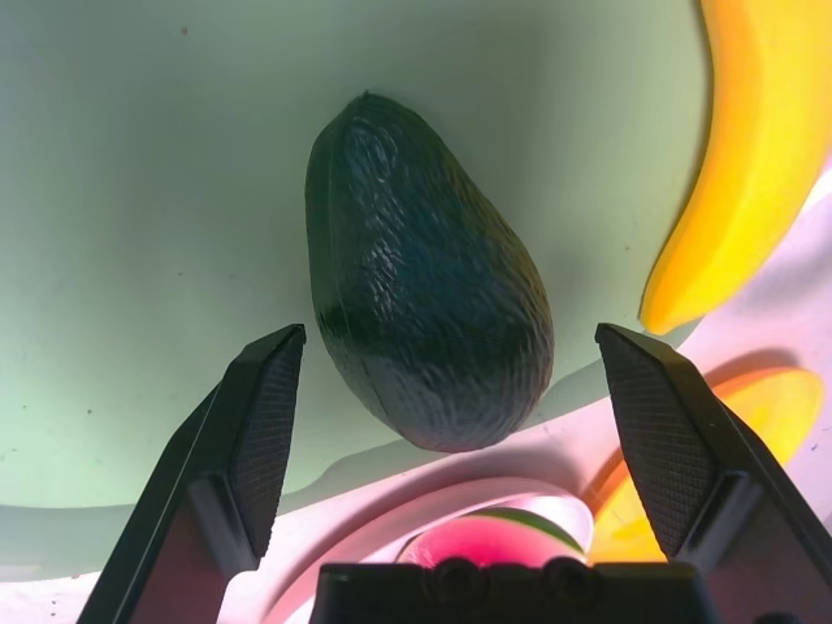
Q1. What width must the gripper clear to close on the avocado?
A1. ~2.1 inches

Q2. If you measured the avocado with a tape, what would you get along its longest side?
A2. ~3.5 inches

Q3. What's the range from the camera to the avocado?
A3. ~4.4 inches

